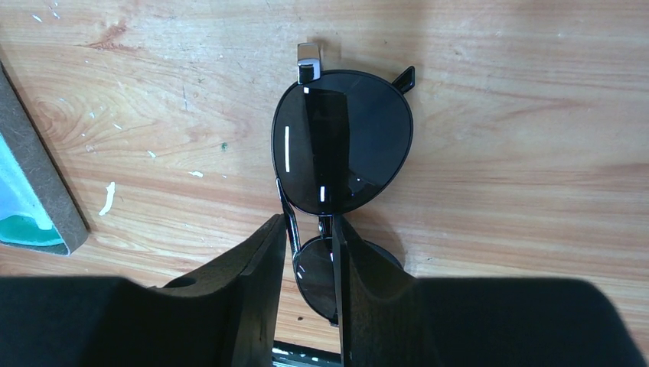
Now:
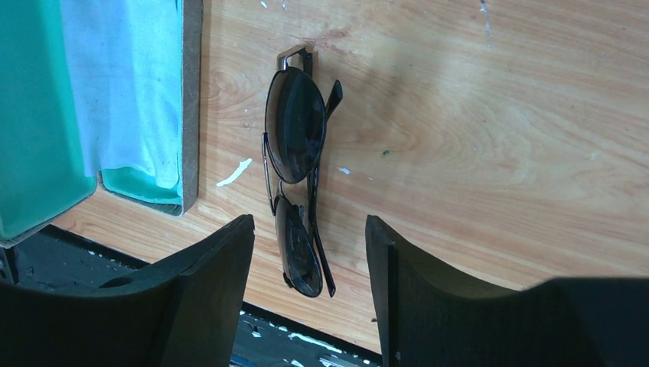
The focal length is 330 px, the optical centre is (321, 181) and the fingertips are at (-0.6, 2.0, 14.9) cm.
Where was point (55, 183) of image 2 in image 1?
out of view
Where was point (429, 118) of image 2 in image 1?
[246, 97]
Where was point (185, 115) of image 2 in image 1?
[19, 155]
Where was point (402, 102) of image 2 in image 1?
[212, 88]
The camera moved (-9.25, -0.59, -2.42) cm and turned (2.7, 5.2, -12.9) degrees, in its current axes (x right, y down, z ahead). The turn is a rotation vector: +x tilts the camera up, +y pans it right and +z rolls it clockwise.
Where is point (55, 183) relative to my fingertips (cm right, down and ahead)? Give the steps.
Same point in image 1: out of view, so can't triangulate
Depth ≈ 19.7 cm
Right of the camera ≈ -16.1 cm
Down from the camera ≈ 0.1 cm
Offset = (right, down, depth) - fingertips = (-16.1, 0.1, 19.7) - (-0.6, 2.0, 14.9) = (-15.5, -1.9, 4.8) cm
Between the fingers? no
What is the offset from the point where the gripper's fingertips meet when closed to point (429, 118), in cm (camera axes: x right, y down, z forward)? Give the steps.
Same point in image 1: (246, 97)
Lens distortion: small
Without the rotation = (246, 97) rotated by (-2.7, -5.2, 12.9) degrees = (234, 94)
Parallax in x = 234 - 429 = -195 px
Pixels from centre = 234 - 321 = -87 px
Depth = (focal length · move right - pixels from centre · move ahead) / parallax = (330 · (-9.25) - (-87) · (-2.42)) / (-195) = (-3052.5 - 210.54) / (-195) = -3263.04 / (-195) = 16.7 cm
Right of the camera = (x - centre x) · depth / focal length = (429 - 321) · 16.7 / 330 = 5.5 cm
Down from the camera = (y - centre y) · depth / focal length = (118 - 181) · 16.7 / 330 = -3.2 cm
Offset = (right, down, depth) - fingertips = (5.5, -3.2, 16.7) - (-0.6, 2.0, 14.9) = (6.1, -5.2, 1.8) cm
Between the fingers? no
